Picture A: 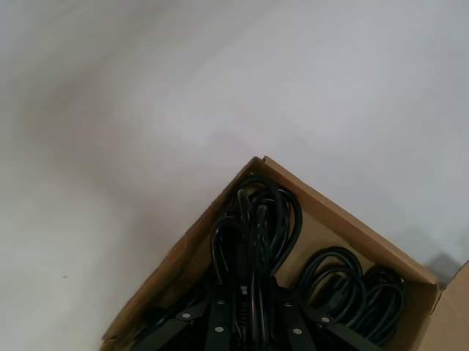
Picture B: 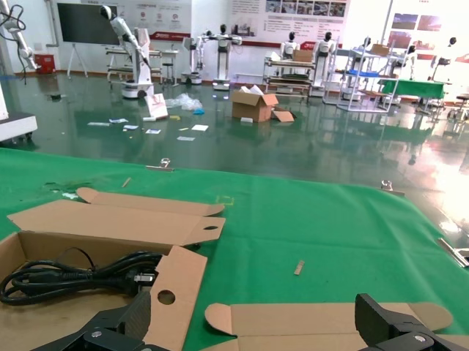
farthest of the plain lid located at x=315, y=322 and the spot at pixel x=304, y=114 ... spot at pixel x=304, y=114
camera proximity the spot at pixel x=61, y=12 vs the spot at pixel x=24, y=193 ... spot at pixel x=24, y=193
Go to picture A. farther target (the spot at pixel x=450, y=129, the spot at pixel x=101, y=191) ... spot at pixel x=450, y=129
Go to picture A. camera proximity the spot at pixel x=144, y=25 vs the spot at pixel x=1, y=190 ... spot at pixel x=1, y=190
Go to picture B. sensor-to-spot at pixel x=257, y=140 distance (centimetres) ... 351.9
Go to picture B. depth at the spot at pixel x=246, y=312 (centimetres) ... 36.6
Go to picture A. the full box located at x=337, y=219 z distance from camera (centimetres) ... 24.5
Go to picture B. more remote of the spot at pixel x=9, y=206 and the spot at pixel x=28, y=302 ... spot at pixel x=9, y=206
